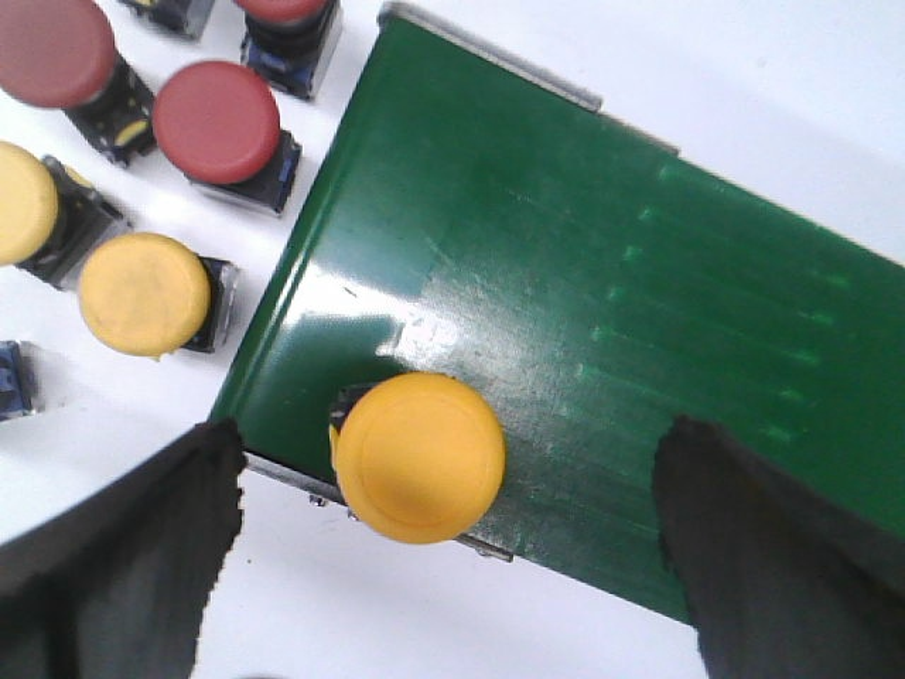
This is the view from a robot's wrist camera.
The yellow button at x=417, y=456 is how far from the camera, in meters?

0.172 meters

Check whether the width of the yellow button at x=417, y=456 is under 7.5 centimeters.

yes

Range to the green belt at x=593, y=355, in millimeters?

239 millimeters

